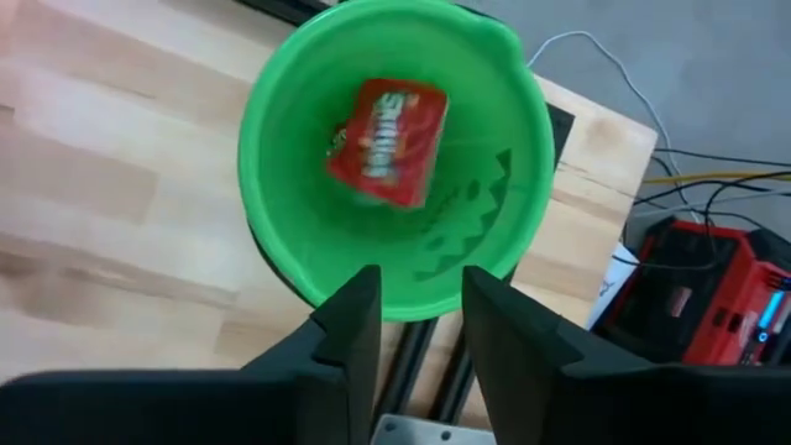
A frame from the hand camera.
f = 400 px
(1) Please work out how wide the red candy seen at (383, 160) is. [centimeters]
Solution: Looks like 6.6 cm.
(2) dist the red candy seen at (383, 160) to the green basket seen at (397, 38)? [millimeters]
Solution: Just about 82 mm.
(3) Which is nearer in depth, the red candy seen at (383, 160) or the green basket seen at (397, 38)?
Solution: Pretty sure it's the green basket.
